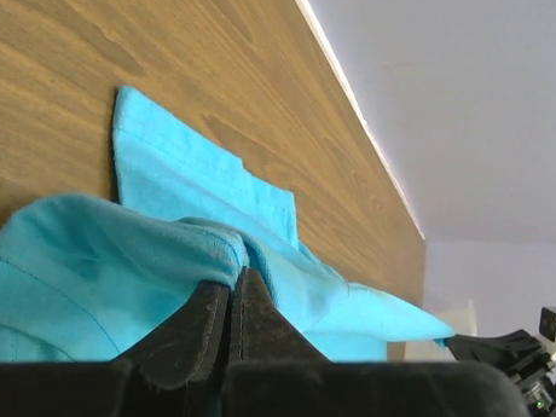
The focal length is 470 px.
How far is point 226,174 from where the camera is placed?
0.886 ft

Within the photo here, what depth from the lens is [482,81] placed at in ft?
1.606

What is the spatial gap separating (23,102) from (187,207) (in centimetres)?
9.0

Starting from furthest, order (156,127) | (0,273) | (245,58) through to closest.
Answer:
(245,58), (156,127), (0,273)

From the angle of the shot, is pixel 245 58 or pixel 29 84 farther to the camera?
pixel 245 58

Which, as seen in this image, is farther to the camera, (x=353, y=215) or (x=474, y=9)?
(x=353, y=215)

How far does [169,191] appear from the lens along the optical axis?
0.713 feet

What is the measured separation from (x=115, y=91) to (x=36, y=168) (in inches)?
2.04

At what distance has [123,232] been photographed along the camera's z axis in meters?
0.148

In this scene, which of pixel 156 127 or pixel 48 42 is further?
pixel 156 127

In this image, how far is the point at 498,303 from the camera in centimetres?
99.7

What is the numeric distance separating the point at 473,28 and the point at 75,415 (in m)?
0.460

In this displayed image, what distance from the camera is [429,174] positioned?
0.730m

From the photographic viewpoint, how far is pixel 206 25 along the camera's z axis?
25.9cm

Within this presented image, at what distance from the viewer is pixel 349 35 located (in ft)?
1.458

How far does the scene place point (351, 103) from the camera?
529 millimetres

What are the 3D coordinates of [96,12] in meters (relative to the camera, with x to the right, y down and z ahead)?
(-0.073, -0.078, 0.187)

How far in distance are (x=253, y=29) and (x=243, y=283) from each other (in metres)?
0.229

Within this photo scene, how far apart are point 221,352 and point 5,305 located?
0.310ft

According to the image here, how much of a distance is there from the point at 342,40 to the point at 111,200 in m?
0.325

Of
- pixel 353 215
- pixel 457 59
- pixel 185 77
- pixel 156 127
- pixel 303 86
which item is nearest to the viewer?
pixel 156 127

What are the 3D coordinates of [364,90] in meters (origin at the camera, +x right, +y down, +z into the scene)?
(0.094, -0.130, 0.529)

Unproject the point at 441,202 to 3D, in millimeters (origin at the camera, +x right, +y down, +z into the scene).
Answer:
(286, -10, 844)
